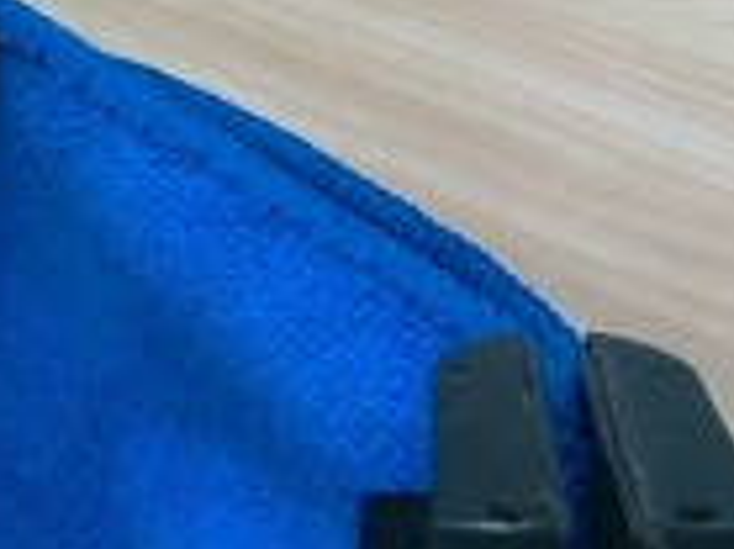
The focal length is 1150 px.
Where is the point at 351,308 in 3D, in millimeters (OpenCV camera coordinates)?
(-1, 4, 113)

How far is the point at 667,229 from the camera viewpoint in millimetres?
281

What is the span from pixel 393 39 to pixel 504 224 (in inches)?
3.44

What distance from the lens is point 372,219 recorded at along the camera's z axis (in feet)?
0.414

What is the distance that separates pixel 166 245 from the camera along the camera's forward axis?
0.140m

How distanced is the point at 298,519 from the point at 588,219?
0.191 metres

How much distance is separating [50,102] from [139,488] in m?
0.050

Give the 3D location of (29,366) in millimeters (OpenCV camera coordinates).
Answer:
(-44, 12, 154)

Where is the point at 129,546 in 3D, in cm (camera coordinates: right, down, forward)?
(-3.0, 3.5, 14.9)

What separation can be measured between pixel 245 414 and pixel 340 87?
0.732ft

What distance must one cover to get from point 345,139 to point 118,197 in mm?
184

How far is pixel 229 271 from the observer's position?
13.2 centimetres

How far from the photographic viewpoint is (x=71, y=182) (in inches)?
5.81

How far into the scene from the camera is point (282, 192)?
12.9cm

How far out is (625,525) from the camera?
7.5 centimetres

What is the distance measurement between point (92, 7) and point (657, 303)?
22.1 centimetres

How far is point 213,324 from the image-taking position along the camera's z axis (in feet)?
0.440

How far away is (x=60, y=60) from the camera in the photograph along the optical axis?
148 mm
